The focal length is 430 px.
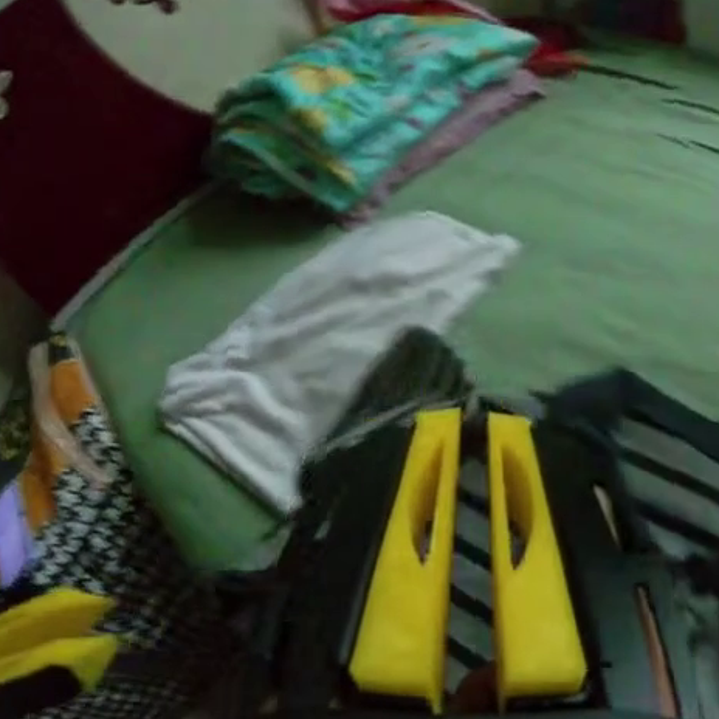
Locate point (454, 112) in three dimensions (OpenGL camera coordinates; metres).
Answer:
(0.149, 0.462, -0.739)

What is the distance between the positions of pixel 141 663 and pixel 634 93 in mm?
1556

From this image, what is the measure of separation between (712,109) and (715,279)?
0.646 meters

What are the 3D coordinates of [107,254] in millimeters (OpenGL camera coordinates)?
(-527, 225, -847)

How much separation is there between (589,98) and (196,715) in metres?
1.652

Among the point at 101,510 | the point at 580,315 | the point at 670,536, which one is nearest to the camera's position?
the point at 670,536

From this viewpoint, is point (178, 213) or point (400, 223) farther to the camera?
point (178, 213)

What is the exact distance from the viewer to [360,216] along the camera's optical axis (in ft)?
2.232

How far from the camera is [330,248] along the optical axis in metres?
0.616

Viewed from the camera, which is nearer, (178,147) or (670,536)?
(670,536)

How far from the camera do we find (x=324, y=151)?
63.2 cm

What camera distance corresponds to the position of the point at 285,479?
0.426m

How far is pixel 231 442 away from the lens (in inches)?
18.87

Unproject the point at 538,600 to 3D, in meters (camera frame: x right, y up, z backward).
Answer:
(0.028, -0.040, -0.060)

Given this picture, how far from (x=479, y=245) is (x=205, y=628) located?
2.661ft

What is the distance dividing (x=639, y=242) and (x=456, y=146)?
1.409ft

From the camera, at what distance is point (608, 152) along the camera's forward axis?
2.035 ft

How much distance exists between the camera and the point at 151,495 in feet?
1.703

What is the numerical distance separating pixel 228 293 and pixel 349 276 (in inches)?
8.89

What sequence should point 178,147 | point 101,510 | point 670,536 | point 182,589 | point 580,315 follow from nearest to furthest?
point 670,536, point 580,315, point 101,510, point 182,589, point 178,147

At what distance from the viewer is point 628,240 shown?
0.462m

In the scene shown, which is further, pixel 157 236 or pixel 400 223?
pixel 157 236

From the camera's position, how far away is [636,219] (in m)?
0.485
